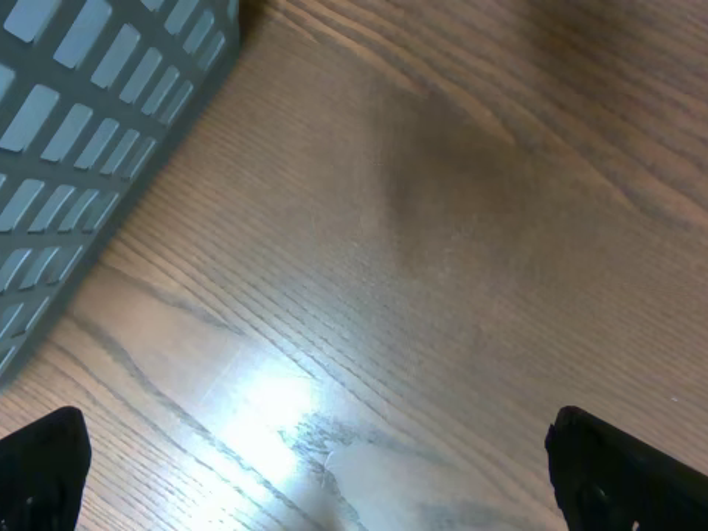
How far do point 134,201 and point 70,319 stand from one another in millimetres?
93

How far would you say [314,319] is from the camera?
296 millimetres

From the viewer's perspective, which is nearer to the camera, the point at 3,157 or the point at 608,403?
the point at 3,157

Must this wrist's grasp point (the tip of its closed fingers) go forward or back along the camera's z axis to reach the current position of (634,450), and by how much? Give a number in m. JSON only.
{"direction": "back", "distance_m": 0.018}

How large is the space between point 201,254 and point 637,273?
0.260 m

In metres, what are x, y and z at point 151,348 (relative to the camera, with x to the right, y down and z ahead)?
(-0.133, 0.055, 0.303)

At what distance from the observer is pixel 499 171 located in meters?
0.290

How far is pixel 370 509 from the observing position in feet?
0.962

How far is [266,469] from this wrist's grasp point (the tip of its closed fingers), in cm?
22.9

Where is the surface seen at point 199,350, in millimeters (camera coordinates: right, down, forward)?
(-100, 55, 301)

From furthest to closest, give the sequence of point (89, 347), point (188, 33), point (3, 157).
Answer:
1. point (89, 347)
2. point (188, 33)
3. point (3, 157)

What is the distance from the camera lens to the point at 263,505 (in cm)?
29.8

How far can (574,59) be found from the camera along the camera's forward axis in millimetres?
288

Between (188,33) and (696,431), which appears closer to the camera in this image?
(188,33)

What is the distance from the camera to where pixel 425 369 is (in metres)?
0.292

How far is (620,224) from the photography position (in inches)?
11.25

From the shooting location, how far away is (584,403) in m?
0.286

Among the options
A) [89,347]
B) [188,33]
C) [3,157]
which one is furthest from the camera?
[89,347]

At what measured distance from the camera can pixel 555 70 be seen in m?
0.288

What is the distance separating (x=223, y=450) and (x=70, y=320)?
0.135 metres

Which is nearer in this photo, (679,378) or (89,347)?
(679,378)

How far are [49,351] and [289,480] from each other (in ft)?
0.602

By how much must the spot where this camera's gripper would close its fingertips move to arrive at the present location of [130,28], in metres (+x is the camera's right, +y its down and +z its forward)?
(-0.077, -0.125, 0.082)

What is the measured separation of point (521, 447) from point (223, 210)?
0.230 meters

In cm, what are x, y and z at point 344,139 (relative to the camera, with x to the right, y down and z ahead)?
(-0.7, -7.8, 29.6)

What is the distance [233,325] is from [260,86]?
0.500 feet

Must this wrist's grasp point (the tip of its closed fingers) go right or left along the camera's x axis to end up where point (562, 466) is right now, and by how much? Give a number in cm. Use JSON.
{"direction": "right", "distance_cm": 4.7}
